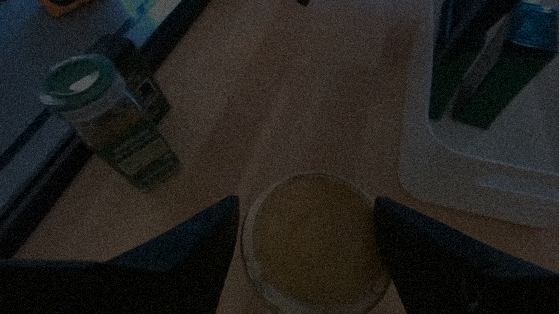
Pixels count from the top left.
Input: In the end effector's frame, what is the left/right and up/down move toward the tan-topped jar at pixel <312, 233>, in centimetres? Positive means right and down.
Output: (+0.1, +0.8)
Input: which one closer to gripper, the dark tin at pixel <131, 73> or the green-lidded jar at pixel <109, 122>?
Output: green-lidded jar
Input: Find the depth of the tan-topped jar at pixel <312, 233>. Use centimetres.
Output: 10.8
